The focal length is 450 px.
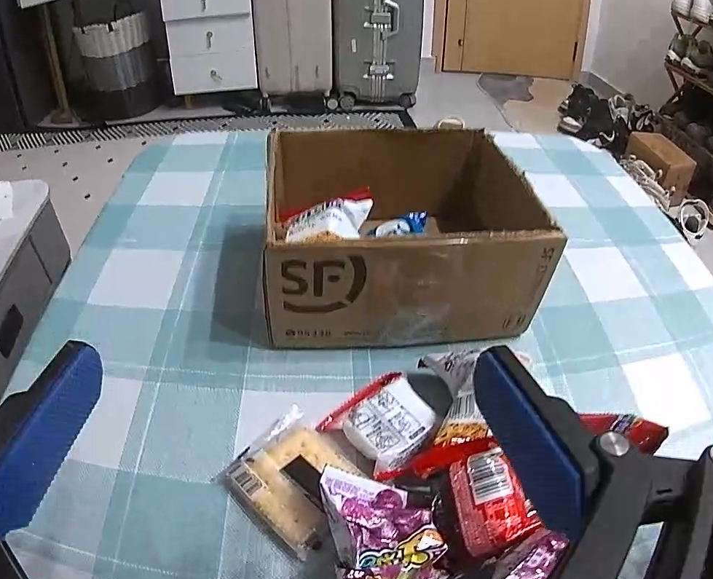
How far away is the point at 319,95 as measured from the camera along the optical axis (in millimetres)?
2070

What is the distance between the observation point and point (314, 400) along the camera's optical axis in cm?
39.8

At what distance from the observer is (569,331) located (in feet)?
1.541

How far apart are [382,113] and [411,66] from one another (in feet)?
0.933

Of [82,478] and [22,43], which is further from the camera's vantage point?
[22,43]

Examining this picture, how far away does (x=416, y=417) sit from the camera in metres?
0.340

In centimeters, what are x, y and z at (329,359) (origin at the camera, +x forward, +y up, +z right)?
(43.1, -6.8, -2.5)

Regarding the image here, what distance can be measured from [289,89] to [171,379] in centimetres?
195.8

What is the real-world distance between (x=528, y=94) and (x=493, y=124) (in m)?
0.667

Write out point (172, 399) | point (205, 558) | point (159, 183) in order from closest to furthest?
point (205, 558) < point (172, 399) < point (159, 183)

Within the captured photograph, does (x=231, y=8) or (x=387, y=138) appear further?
(x=231, y=8)

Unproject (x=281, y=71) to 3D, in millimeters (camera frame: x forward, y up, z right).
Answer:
(1960, 1046, -345)

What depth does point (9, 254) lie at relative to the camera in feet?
1.964

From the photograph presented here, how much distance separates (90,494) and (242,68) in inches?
81.86

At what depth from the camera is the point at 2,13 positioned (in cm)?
141.3

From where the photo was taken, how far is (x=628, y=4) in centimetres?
226.3

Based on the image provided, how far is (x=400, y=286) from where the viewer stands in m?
0.380
